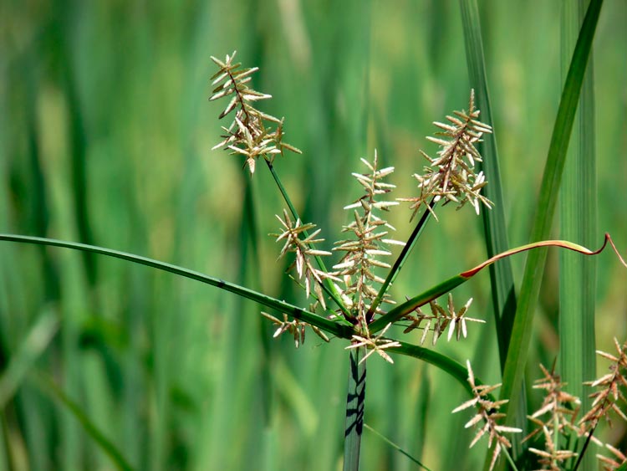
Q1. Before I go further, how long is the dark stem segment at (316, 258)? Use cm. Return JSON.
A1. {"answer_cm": 5.0}

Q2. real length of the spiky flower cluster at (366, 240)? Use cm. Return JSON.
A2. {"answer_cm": 4.5}

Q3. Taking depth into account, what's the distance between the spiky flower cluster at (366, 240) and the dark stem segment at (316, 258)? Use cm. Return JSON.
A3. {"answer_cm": 1.5}

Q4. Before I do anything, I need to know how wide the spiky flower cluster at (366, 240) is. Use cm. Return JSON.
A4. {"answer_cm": 1.8}

